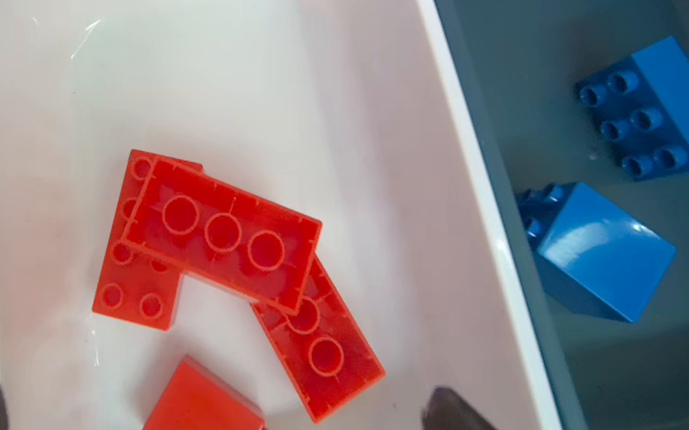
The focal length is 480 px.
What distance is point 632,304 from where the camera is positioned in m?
0.211

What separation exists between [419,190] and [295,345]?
73 mm

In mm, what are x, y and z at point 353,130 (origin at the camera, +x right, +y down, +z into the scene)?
(3, -36, 225)

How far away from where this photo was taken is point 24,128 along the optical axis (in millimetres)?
161

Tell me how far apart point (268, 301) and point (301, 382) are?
4.3 centimetres

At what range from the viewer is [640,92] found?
22.7cm

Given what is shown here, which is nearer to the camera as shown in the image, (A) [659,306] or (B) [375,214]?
(B) [375,214]

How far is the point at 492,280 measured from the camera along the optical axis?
0.170 meters

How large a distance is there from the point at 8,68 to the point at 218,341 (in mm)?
135

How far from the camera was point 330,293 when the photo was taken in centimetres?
19.8

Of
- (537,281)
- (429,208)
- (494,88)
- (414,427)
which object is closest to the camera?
(537,281)

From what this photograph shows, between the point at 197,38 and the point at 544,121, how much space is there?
16.3 centimetres

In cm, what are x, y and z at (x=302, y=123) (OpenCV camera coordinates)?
(-2.0, -3.9, 22.2)

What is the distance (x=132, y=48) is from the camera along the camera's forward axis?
0.205 m

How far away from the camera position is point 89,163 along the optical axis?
0.650ft

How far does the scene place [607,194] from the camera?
0.250m

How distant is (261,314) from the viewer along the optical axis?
7.60 inches

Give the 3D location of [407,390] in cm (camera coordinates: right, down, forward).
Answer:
(2.2, 6.5, 22.2)

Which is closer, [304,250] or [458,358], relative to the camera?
[304,250]

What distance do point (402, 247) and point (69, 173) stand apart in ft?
0.487

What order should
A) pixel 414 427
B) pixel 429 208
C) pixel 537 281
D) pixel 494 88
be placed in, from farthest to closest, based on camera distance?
pixel 494 88, pixel 414 427, pixel 429 208, pixel 537 281

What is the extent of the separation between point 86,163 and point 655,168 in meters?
0.243

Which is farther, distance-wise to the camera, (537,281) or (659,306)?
(659,306)
